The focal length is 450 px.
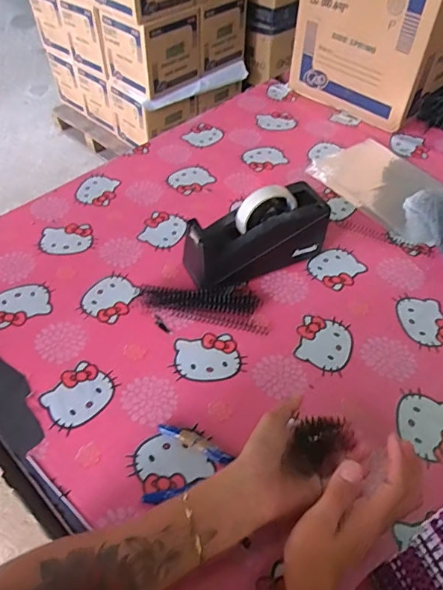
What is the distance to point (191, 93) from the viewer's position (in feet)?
7.271

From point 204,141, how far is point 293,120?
208 millimetres

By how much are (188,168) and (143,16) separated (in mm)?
1387

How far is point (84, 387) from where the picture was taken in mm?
543

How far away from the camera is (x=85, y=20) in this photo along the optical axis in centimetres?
217.6

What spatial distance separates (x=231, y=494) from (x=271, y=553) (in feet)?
0.307

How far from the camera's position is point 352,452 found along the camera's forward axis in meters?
0.439

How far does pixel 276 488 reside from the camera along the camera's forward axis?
392mm

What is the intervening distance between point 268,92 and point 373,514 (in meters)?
0.968

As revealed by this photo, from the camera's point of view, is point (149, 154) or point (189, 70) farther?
point (189, 70)

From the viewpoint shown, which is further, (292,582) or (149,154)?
(149,154)

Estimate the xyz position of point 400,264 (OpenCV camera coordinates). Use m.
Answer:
(0.272, -0.047, 0.687)

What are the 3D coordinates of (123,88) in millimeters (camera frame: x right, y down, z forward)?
(-476, -1003, 2211)

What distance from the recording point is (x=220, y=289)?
63.6 centimetres

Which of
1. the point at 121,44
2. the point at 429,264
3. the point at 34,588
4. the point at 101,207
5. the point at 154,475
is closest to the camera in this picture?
the point at 34,588

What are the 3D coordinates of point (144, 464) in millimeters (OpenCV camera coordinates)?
(-84, 185, 484)

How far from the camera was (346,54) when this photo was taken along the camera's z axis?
936mm

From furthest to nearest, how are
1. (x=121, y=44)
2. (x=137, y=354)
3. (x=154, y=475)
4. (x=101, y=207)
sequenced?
(x=121, y=44)
(x=101, y=207)
(x=137, y=354)
(x=154, y=475)

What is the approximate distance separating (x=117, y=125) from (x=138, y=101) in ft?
1.127

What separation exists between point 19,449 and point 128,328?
19.5cm

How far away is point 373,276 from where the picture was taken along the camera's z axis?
672mm

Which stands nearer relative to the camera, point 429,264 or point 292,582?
point 292,582

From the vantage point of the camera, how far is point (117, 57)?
2.115 m
